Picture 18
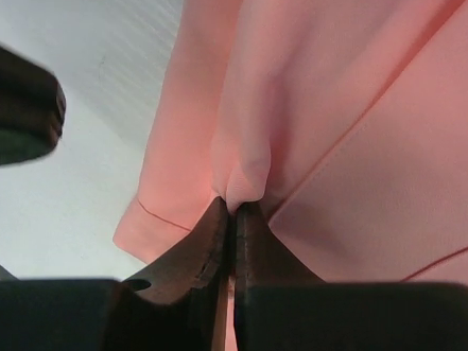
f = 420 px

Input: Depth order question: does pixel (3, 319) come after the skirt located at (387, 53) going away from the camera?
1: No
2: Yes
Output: 1
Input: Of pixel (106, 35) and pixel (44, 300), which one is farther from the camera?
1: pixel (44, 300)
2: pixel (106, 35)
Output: 2
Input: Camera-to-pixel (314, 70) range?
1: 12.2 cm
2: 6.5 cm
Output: 1
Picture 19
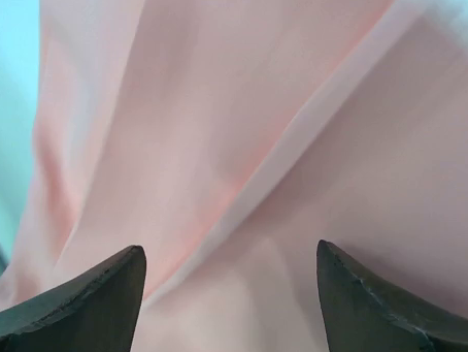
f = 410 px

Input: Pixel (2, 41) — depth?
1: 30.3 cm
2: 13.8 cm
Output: 1
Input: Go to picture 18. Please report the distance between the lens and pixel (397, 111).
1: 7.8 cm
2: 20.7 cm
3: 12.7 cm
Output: 3
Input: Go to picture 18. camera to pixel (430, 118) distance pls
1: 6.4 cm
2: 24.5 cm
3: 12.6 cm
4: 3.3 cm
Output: 3
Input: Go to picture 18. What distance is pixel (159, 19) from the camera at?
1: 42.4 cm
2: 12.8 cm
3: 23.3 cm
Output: 2
